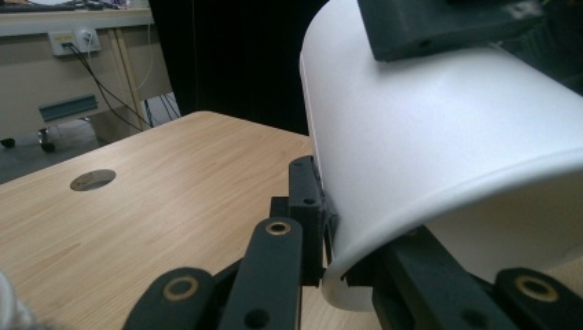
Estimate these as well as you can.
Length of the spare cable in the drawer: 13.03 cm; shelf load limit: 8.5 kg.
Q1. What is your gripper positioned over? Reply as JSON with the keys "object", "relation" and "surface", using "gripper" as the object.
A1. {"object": "gripper", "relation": "over", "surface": "wooden table"}

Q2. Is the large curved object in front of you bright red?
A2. No, it's white.

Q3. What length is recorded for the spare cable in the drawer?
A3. 13.03 cm

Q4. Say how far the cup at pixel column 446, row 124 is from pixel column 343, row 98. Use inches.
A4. 1.5 in

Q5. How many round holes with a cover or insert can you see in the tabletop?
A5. Just one.

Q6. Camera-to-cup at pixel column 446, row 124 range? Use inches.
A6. 2.7 in

